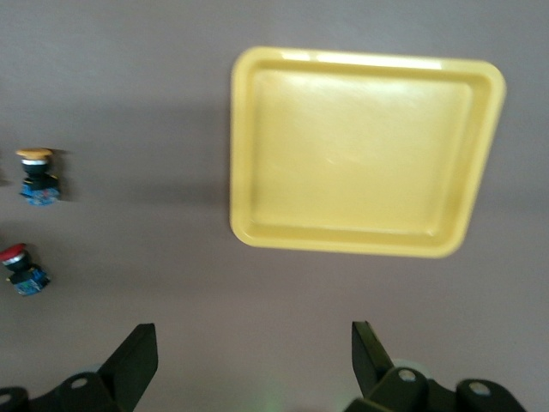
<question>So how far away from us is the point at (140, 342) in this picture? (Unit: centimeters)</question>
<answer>13.1 cm</answer>
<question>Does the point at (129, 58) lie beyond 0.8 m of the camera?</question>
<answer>no</answer>
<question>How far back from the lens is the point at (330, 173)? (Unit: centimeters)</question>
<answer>46.9 cm</answer>
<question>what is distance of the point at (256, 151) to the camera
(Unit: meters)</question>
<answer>0.461 m</answer>
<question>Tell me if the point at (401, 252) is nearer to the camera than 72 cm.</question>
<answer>yes</answer>
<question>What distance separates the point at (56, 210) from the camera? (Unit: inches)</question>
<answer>19.8 in</answer>
